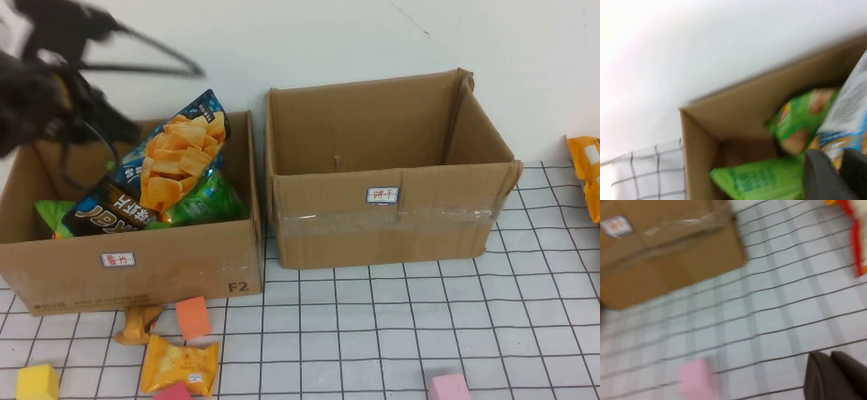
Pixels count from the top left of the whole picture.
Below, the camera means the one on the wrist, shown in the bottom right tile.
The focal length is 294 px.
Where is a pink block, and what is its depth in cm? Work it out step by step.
Location: (697, 380)
Edge pixels: (679, 388), (712, 378)
Size in pixels = √((712 − 679)² + (388 − 378)²) = 34 px
Actual size ≈ 4.3 cm
Distance = focal length × actual size / size in pixels = 294 × 4.3 / 34 = 37.2 cm
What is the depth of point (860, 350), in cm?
32.7
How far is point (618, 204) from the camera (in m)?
0.399
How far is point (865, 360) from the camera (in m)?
0.318
